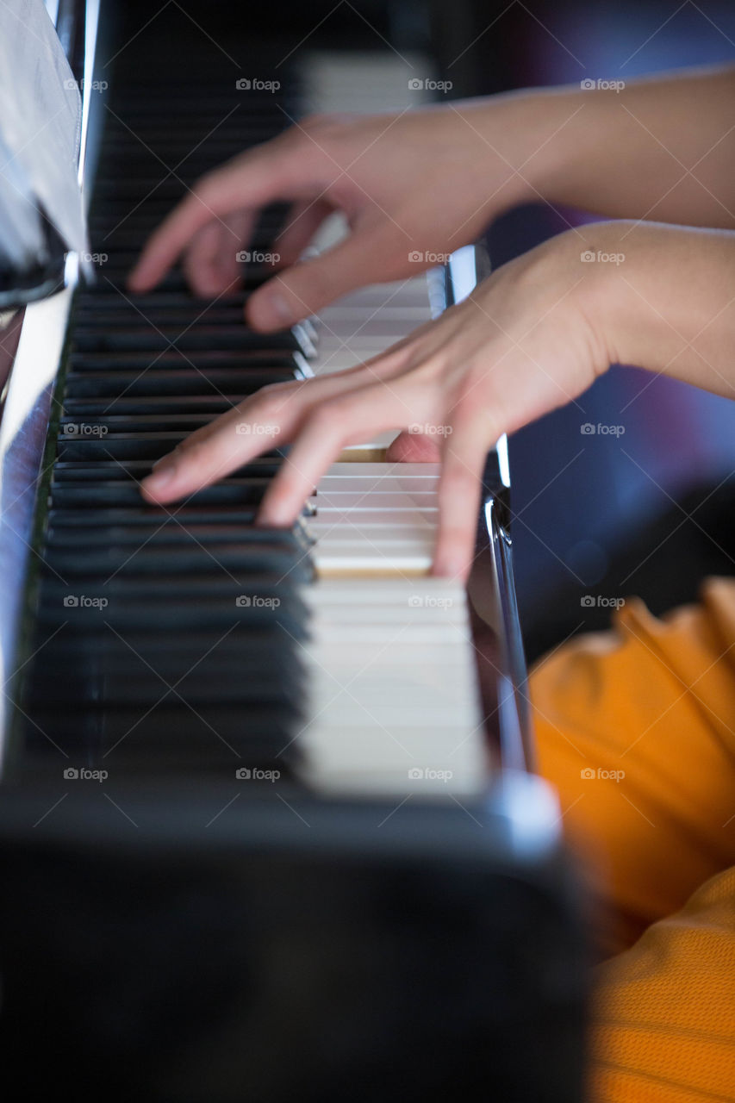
Can you tell me which is farther away, the black piano key at pixel (161, 738) or the white piano key at pixel (382, 470)? Tell me briefly.
The white piano key.
Straight-line distance, point (144, 237) to point (594, 199)? Tell me briefly.
Estimated: 0.259 m.
Any idea how far the black piano key at pixel (161, 738) is from the white piano key at pixel (382, 470)? Tell me briefly.
My estimate is 0.148 m.
how far away is point (144, 237) from the camera in this shot
Tell me briefly.
Estimated at 0.666 m.
